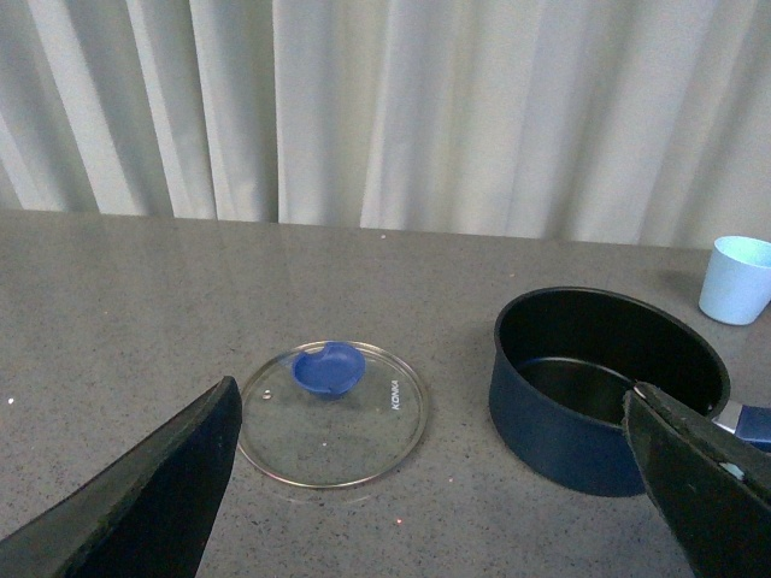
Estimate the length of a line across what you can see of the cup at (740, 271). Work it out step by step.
Physical span ≈ 10.2 cm
Edge pixels: (729, 322), (749, 237)
Span in pixels = √((749 - 729)² + (322 - 237)²) = 87 px
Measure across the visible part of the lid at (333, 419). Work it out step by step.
Physical span ≈ 11.6 cm
Edge pixels: (333, 342), (333, 487)
Span in pixels = 487 - 342 = 145 px
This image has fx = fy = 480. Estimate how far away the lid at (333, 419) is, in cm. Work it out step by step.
Distance from the camera = focal length × physical span / span in pixels = 480 × 11.6 / 145 = 38.4 cm
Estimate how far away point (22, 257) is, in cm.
66.4
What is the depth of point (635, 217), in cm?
68.5
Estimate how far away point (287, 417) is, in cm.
40.9
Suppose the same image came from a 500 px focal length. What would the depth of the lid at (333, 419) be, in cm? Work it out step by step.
Distance from the camera = focal length × physical span / span in pixels = 500 × 11.6 / 145 = 40.0 cm
